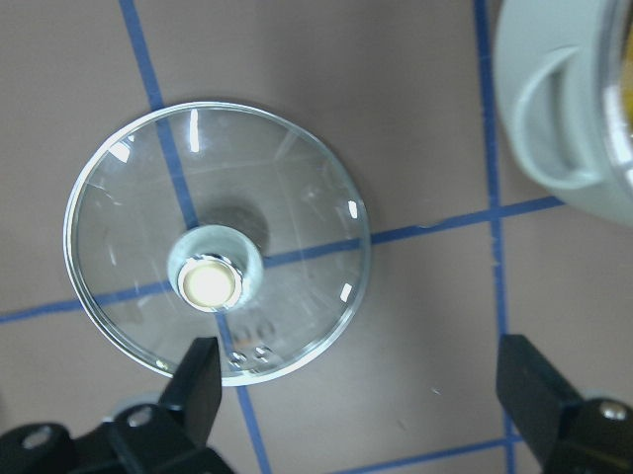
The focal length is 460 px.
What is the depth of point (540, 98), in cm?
24.6
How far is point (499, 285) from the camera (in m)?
0.397
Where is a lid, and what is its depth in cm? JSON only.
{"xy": [216, 222], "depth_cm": 36.1}
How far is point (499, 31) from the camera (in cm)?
30.4
